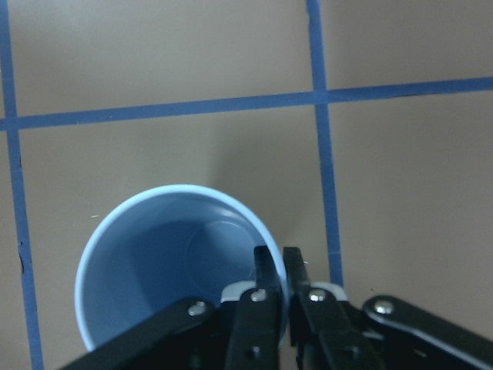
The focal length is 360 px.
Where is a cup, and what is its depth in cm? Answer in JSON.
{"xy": [166, 261], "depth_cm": 20.9}
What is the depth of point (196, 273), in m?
0.23
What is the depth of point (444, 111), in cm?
24.7
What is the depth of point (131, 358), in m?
0.09
